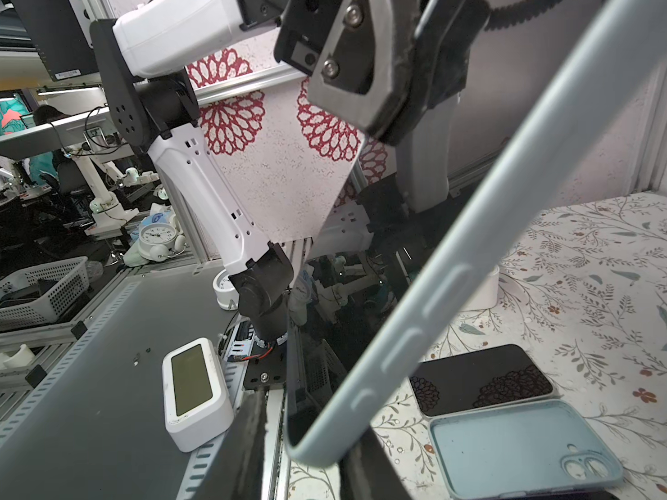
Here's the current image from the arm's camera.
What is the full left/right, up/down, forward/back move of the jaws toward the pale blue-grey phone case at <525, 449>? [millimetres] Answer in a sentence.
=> That's 223mm to the right, 222mm down and 122mm forward.
